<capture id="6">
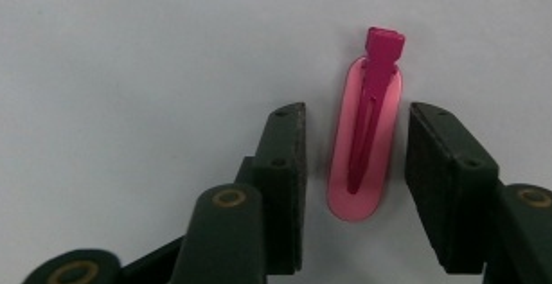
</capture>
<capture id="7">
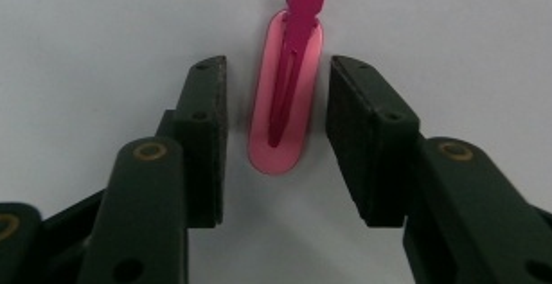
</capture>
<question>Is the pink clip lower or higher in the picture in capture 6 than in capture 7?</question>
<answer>lower</answer>
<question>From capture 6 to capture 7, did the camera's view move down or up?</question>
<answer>down</answer>
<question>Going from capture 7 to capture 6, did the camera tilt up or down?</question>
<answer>up</answer>
